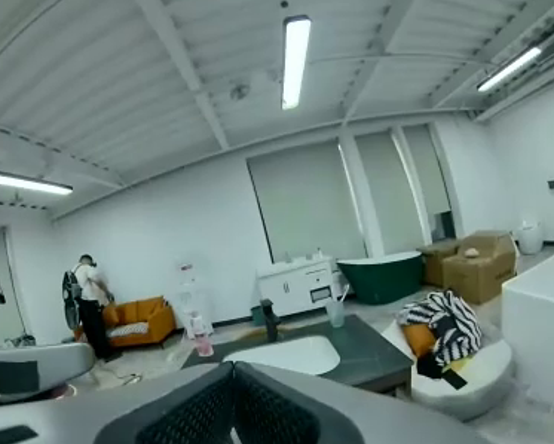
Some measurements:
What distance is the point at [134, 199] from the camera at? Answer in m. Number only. 3.33
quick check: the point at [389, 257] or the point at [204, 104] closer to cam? point at [204, 104]
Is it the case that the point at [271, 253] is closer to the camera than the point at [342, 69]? Nope
